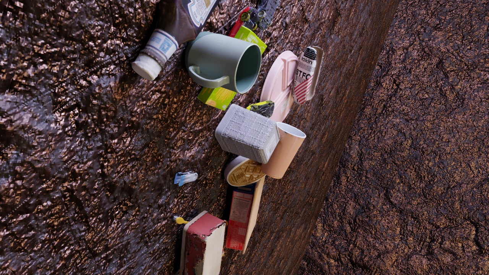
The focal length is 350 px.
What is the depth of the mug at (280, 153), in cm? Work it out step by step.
Edges: (292, 126), (271, 177)
Actual size: about 13.5 cm
Apparent size = sqrt((292 - 271)^2 + (177 - 126)^2) = 55 px
Distance from the camera = focal length * actual size / apparent size = 350 * 13.5 / 55 = 85.9 cm
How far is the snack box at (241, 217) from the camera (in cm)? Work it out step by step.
Edges: (244, 186), (234, 249)
Actual size: about 17.9 cm
Apparent size = sqrt((244 - 234)^2 + (249 - 186)^2) = 64 px
Distance from the camera = focal length * actual size / apparent size = 350 * 17.9 / 64 = 97.9 cm
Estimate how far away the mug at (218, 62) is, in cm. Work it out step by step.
Edges: (185, 55), (259, 69)
Actual size: about 12.4 cm
Apparent size = sqrt((259 - 185)^2 + (69 - 55)^2) = 75 px
Distance from the camera = focal length * actual size / apparent size = 350 * 12.4 / 75 = 57.9 cm
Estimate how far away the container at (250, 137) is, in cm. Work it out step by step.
Edges: (219, 123), (275, 147)
Actual size: about 13.7 cm
Apparent size = sqrt((275 - 219)^2 + (147 - 123)^2) = 61 px
Distance from the camera = focal length * actual size / apparent size = 350 * 13.7 / 61 = 78.6 cm
